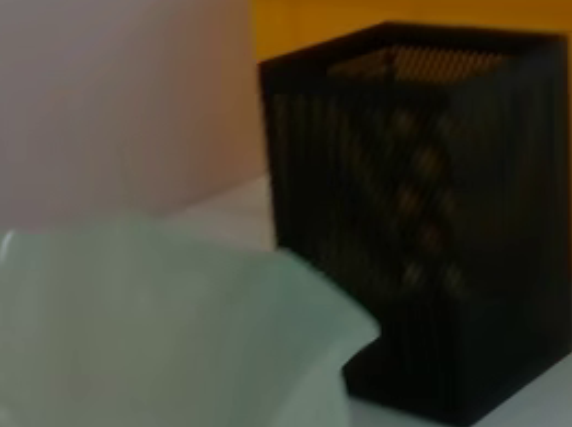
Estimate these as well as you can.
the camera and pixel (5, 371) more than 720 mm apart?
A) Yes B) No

B

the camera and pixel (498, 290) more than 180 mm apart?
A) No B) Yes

B

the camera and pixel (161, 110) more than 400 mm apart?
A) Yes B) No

A

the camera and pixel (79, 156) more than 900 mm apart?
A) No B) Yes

A

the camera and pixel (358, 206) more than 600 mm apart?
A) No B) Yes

A

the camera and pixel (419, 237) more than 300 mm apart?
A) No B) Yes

B

